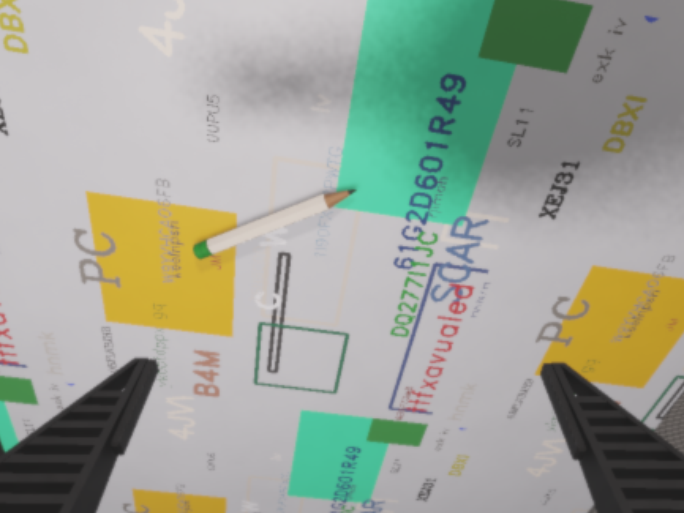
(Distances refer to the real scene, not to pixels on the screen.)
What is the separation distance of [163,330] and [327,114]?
188mm

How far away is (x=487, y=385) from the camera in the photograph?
373 millimetres

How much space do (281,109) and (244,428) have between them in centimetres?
26.0

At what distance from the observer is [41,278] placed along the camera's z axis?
0.33 m

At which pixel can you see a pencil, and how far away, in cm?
[269,223], 29.0 cm

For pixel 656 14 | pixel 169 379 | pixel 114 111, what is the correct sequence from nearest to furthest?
pixel 656 14 → pixel 114 111 → pixel 169 379

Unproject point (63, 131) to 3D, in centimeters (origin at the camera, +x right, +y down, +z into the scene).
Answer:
(-14.4, -6.5, 27.3)

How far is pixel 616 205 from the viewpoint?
28.8cm

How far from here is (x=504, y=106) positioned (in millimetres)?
259

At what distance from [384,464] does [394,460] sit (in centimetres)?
1.0

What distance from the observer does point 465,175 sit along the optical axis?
28.0 centimetres

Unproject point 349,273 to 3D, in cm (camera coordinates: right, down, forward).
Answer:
(0.5, 1.1, 31.9)

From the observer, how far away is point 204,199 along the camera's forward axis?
29.3 cm

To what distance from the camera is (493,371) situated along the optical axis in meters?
0.36

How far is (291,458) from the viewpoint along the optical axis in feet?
1.41

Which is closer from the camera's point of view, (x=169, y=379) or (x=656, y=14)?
(x=656, y=14)

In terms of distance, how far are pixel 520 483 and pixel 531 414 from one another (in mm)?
94

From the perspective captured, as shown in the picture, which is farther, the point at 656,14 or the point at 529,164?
the point at 529,164
